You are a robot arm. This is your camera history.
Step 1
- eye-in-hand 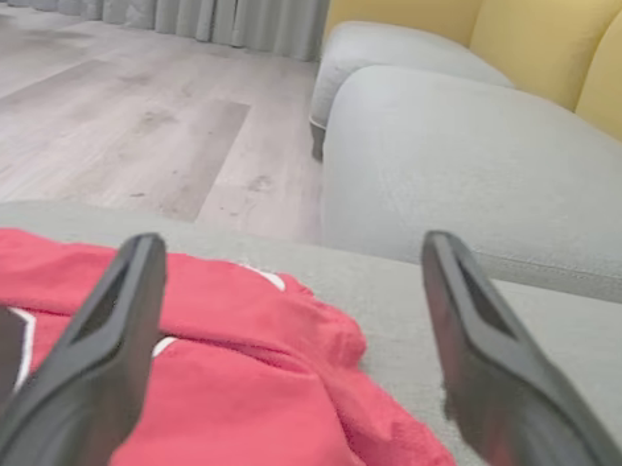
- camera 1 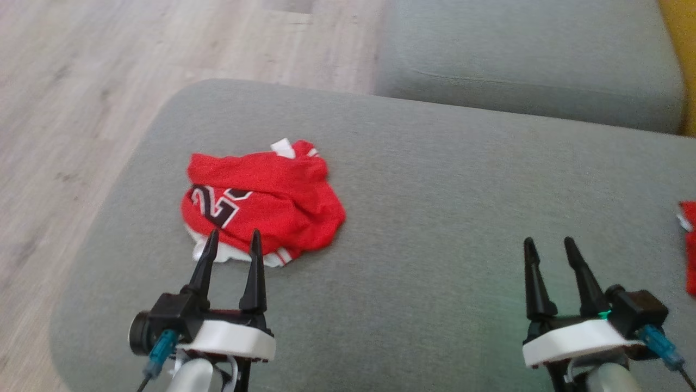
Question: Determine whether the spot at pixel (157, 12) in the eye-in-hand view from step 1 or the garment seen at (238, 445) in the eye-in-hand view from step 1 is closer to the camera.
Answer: The garment seen at (238, 445) in the eye-in-hand view from step 1

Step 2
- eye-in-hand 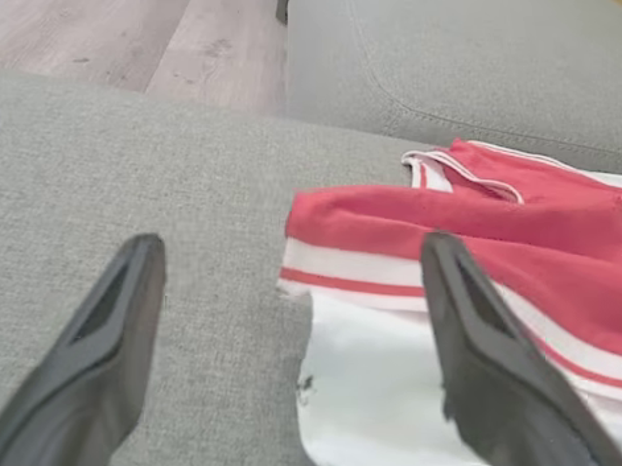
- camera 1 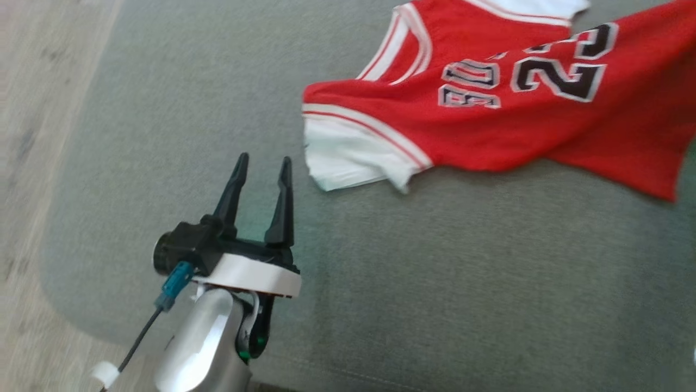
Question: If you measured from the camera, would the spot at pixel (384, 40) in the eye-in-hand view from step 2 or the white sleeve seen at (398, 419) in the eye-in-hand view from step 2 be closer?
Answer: The white sleeve seen at (398, 419) in the eye-in-hand view from step 2

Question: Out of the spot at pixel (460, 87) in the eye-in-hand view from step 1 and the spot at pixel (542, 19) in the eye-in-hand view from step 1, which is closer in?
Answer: The spot at pixel (460, 87) in the eye-in-hand view from step 1

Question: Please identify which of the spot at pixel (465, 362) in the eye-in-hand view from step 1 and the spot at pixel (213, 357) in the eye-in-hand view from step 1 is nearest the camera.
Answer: The spot at pixel (465, 362) in the eye-in-hand view from step 1

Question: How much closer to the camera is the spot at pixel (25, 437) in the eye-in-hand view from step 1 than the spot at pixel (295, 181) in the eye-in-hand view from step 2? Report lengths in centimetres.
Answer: 24.7 cm

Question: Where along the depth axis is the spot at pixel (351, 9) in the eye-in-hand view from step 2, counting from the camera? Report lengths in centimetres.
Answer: About 78.4 cm

